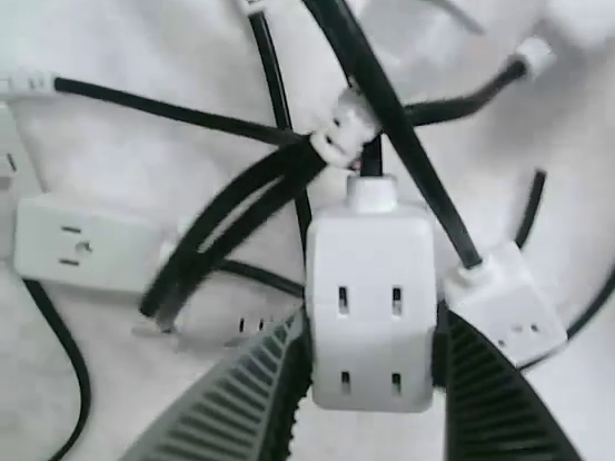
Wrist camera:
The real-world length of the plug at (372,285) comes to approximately 5 centimeters.
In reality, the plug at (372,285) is 3 centimeters wide.
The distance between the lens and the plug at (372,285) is 12 centimeters.
